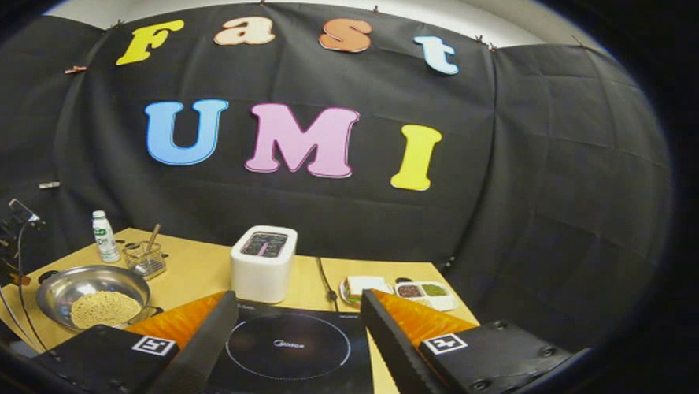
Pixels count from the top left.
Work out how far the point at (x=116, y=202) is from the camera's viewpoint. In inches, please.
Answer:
~25.1in.
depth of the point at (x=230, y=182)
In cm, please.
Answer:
~80.1cm.
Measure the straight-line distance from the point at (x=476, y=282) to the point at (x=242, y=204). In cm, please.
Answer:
~107.7cm.
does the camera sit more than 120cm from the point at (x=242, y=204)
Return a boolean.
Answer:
False
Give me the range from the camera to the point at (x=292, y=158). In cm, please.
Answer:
~81.2cm.
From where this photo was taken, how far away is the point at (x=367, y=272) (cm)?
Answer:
~69.2cm.
